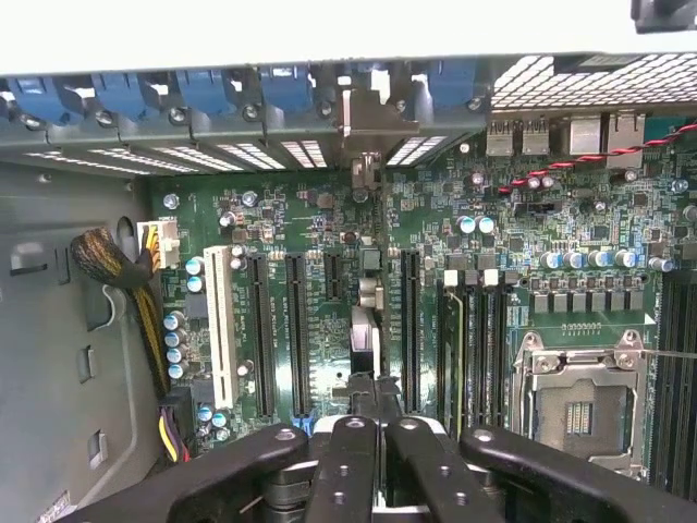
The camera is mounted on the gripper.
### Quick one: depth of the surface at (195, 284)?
Approximately 22.6 cm.

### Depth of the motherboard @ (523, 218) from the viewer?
Approximately 22.8 cm.

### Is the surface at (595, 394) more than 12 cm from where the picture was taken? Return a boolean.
True

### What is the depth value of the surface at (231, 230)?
Approximately 22.9 cm.

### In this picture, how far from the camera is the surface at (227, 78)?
Approximately 10.5 cm.

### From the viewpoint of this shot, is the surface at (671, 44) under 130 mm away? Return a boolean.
True

